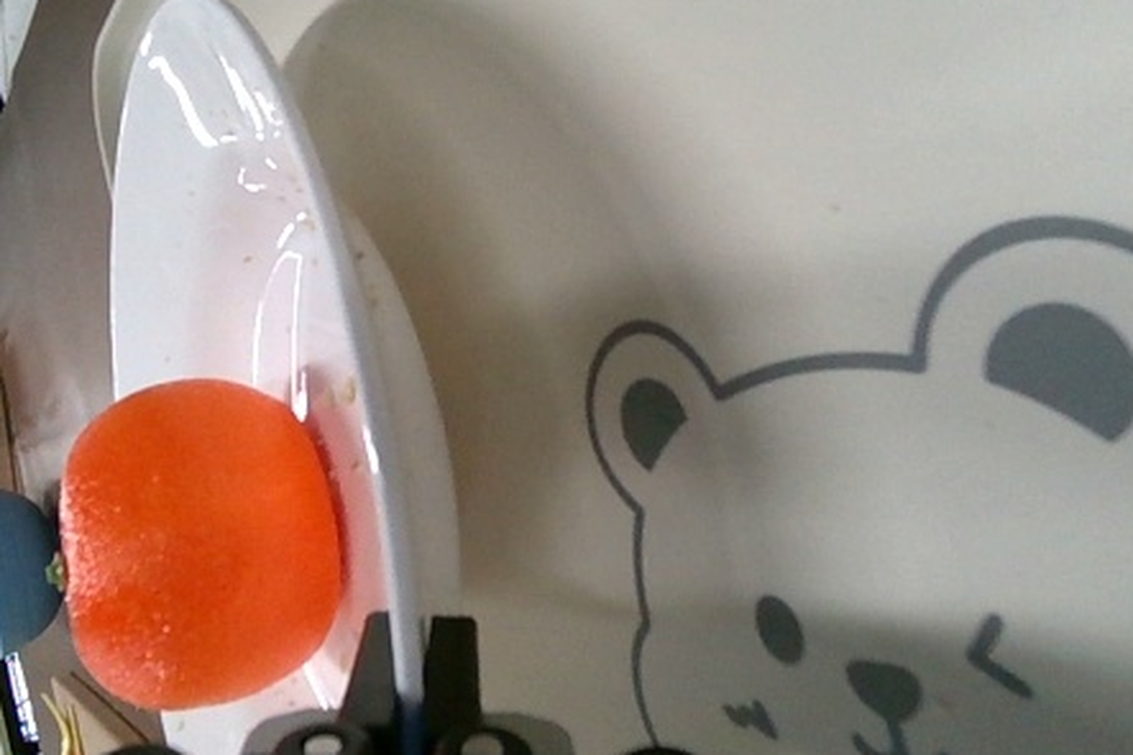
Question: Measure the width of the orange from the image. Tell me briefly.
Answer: Close to 56 millimetres.

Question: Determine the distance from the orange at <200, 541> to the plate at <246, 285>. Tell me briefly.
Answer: Close to 77 millimetres.

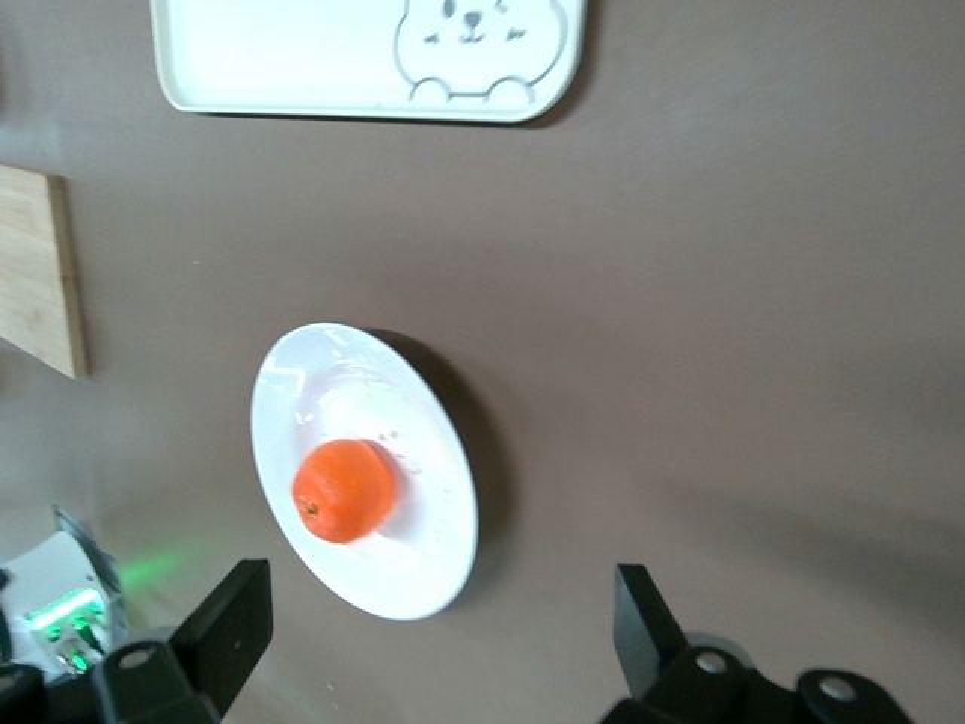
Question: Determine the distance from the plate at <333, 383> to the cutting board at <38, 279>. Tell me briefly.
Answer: Close to 507 millimetres.

